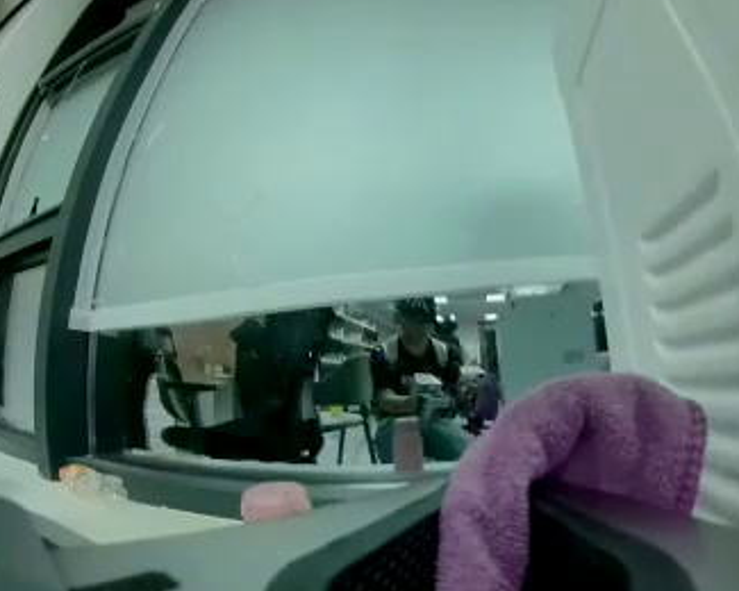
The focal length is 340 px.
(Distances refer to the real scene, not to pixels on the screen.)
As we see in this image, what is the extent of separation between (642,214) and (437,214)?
1.792 ft

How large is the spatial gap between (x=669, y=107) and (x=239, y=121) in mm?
958

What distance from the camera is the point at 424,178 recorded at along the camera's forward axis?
65.1cm

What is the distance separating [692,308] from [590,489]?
0.207ft

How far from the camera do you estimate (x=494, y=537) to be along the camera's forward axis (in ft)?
0.22

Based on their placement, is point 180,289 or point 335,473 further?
point 180,289

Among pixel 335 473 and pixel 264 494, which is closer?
pixel 264 494

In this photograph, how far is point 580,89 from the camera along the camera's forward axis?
13.3 cm

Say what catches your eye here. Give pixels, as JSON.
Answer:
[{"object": "purple cloth", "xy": [519, 576]}]

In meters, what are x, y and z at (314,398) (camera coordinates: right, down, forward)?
(-0.232, 0.414, 1.424)

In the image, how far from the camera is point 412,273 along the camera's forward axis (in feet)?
1.99

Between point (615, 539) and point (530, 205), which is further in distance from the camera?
point (530, 205)

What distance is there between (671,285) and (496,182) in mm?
584

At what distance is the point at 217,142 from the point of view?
0.85 meters

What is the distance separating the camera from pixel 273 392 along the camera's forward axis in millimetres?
1341

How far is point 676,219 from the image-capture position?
73 mm

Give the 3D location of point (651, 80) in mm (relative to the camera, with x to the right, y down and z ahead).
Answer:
(83, -72, 74)

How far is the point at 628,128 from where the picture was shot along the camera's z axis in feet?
0.31
